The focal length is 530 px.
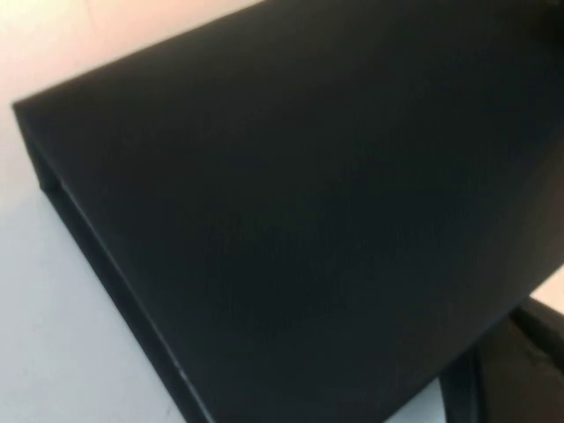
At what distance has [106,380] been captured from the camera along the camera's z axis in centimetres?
10.6

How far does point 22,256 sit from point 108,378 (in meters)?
0.030

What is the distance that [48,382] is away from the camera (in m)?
0.104

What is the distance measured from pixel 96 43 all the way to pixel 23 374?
75 millimetres

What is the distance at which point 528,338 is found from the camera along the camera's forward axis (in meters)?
0.088

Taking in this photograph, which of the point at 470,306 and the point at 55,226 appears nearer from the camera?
the point at 470,306

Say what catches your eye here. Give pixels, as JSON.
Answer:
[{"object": "black case", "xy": [290, 220]}]

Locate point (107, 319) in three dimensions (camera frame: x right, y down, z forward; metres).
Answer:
(-0.035, 0.021, 0.109)

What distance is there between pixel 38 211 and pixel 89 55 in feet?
0.128

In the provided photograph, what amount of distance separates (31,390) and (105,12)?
0.284 feet

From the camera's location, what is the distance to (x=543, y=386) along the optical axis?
0.064 meters

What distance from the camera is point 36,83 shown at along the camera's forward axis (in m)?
0.119

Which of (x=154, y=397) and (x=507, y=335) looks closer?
(x=507, y=335)

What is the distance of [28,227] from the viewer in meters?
0.110

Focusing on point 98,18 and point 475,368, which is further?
point 98,18

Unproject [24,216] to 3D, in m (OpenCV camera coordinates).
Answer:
(-0.053, 0.000, 0.111)

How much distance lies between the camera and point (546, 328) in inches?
3.48

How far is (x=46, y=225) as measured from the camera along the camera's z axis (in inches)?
4.38
